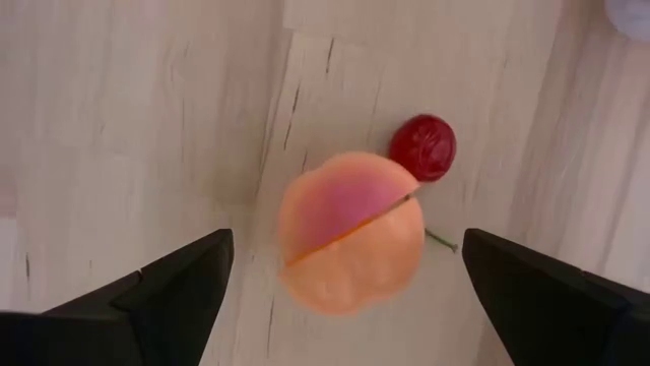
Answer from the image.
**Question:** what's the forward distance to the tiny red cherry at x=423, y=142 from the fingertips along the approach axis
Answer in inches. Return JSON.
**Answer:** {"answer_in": 1.0}

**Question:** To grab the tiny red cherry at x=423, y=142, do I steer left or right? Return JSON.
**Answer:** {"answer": "right"}

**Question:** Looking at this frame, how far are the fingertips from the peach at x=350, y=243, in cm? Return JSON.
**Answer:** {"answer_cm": 1.1}

